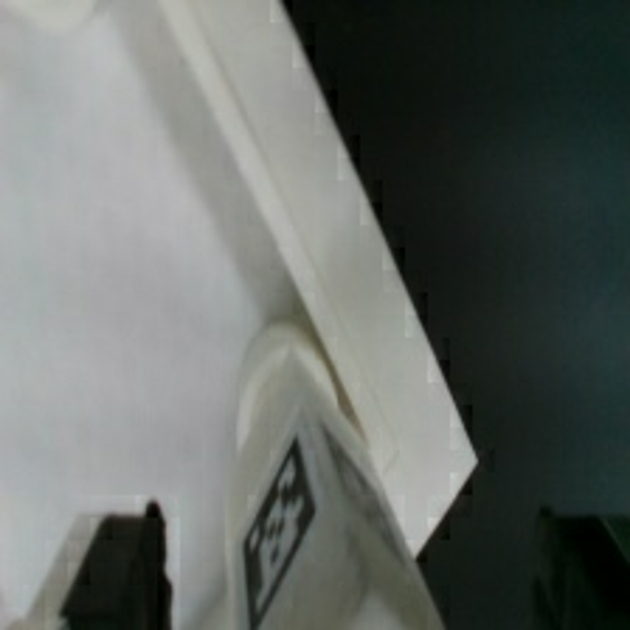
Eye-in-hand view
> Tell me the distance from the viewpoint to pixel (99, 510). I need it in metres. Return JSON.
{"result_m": 0.163}
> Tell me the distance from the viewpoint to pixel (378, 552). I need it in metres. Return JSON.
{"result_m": 0.084}
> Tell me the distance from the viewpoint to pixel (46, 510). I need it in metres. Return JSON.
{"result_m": 0.160}
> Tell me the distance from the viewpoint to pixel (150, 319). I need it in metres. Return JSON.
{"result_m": 0.160}
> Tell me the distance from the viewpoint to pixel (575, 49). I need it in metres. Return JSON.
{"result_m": 0.175}
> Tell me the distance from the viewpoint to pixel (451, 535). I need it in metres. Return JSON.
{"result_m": 0.185}
